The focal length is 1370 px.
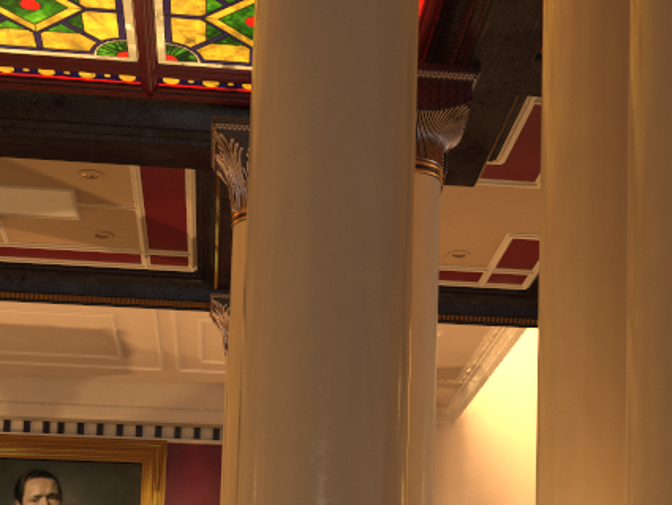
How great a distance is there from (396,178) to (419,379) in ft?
16.0

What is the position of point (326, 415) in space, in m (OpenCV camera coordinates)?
(-0.02, 0.31, 2.68)

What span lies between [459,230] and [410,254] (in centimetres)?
845

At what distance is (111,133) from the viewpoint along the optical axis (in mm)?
9220

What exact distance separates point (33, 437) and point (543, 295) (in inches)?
522

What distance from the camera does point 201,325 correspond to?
14.1 meters

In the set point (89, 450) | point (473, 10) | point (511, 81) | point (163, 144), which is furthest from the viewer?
point (89, 450)

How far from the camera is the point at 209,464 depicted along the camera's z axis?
1643cm

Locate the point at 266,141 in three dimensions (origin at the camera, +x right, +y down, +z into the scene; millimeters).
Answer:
(-147, -213, 2940)

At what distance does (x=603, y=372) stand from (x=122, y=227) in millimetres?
8191

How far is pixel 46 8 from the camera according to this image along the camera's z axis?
835cm

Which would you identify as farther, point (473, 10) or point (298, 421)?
point (473, 10)

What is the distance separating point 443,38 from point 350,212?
5.74m

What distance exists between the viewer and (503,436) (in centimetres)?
1713

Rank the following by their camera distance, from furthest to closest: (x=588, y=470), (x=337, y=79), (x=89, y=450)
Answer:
(x=89, y=450) → (x=588, y=470) → (x=337, y=79)

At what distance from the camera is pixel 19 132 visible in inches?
361

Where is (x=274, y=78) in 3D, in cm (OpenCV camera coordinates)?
(-13, -34, 298)

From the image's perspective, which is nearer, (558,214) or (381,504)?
(381,504)

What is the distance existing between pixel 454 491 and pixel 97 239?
6.83 m

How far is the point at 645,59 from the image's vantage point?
313cm

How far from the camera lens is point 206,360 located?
15.4 meters

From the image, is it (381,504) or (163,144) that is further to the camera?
(163,144)

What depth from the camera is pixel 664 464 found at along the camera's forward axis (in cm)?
278
